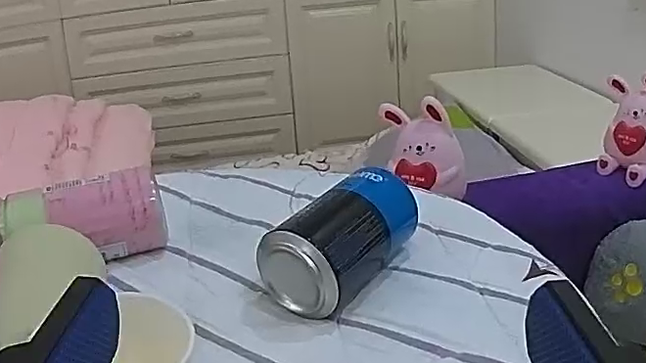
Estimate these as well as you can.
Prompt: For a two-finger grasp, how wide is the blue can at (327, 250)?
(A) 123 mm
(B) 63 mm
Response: B

